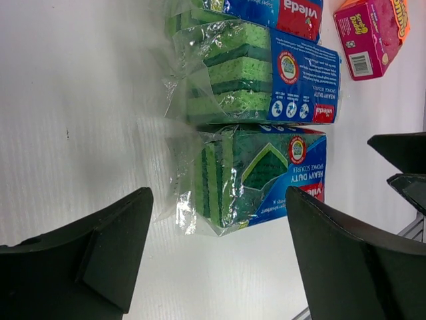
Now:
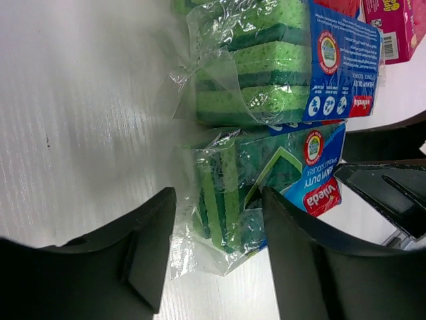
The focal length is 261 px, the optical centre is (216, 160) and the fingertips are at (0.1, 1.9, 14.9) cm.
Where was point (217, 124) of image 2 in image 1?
[201, 122]
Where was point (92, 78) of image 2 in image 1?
[103, 85]
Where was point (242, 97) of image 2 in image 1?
[215, 98]
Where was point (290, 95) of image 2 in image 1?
[256, 98]
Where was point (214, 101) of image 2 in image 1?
[199, 105]
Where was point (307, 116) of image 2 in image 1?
[271, 116]
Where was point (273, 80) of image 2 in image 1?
[241, 85]
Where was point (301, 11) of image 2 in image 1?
[264, 35]
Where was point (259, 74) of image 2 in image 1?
[231, 82]
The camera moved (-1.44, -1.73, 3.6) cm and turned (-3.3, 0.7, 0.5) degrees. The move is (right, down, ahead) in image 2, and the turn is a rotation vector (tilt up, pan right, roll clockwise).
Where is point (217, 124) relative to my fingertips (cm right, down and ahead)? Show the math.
In image 1: (201, 122)
Lens distortion: small
Without the rotation = (201, 122) rotated by (3.3, -0.7, -0.5) degrees = (197, 107)
Shift in x = 197 - 217 = -20 px
Pixels from centre = 197 - 216 = -19 px
Depth = (focal length * move right - pixels from centre * move ahead) / shift = (261 * (-1.44) - (-19) * 3.6) / (-20) = (-375.84 - (-68.4)) / (-20) = -307.44 / (-20) = 15.4 cm
Right of the camera = (x - centre x) * depth / focal length = (217 - 216) * 15.4 / 261 = 0.1 cm
Down from the camera = (y - centre y) * depth / focal length = (124 - 160) * 15.4 / 261 = -2.1 cm
From the fingertips = (right, down, depth) - fingertips = (0.1, -2.1, 15.4) - (0.1, 1.9, 14.9) = (0.0, -4.0, 0.5) cm
If I closed now, would that point be between the fingertips? no
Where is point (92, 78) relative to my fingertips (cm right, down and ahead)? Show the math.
In image 1: (103, 85)
Lens distortion: small
Without the rotation = (103, 85) rotated by (3.3, -0.7, -0.5) degrees = (96, 69)
Shift in y = 69 - 78 = -9 px, too small to triangulate
Depth ≈ 14.0 cm
Right of the camera = (x - centre x) * depth / focal length = (92 - 216) * 14.0 / 261 = -6.7 cm
Down from the camera = (y - centre y) * depth / focal length = (78 - 160) * 14.0 / 261 = -4.4 cm
From the fingertips = (right, down, depth) - fingertips = (-6.7, -4.4, 14.0) - (0.1, 1.9, 14.9) = (-6.8, -6.3, -0.9) cm
If I closed now, would that point be between the fingertips? no
